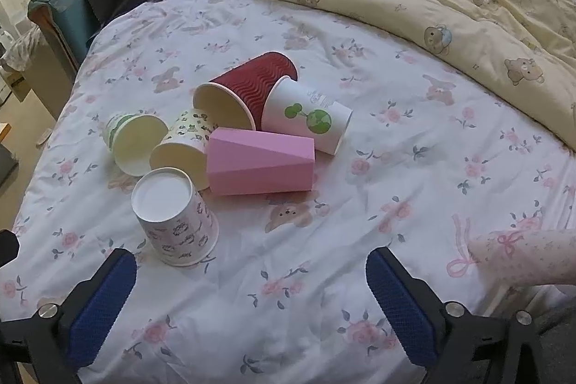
the pink carton max extent (centimeters)	9
the pink carton aperture needed (centimeters)	6
camera-to-flowered sheet near (x=276, y=336) distance (centimeters)	19
depth at the pink carton (centimeters)	25
